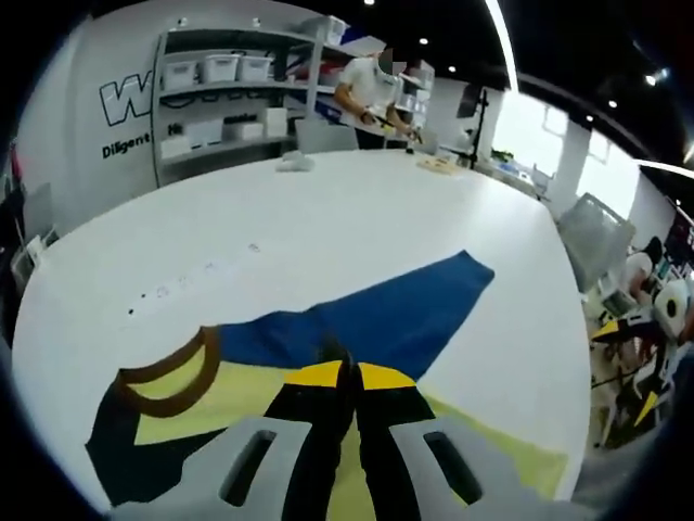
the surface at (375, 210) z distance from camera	53.7 cm
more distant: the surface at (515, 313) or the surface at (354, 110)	the surface at (354, 110)
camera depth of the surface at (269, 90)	203.2 cm
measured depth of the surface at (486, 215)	64.3 cm
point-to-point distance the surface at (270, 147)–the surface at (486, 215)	256.0 cm
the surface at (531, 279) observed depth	37.9 cm
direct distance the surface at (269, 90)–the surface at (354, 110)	165.1 cm
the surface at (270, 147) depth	241.2 cm
